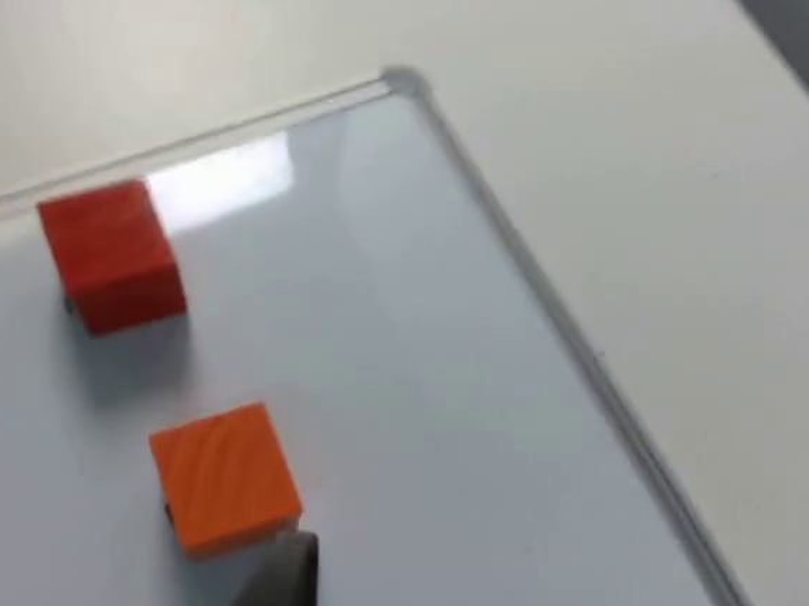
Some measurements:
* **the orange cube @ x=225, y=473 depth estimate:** 35 centimeters
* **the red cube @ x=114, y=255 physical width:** 5 centimeters
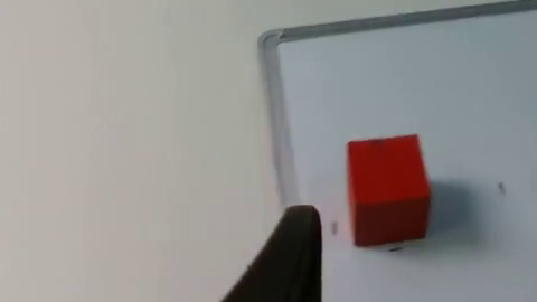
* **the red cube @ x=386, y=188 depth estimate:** 43 centimeters
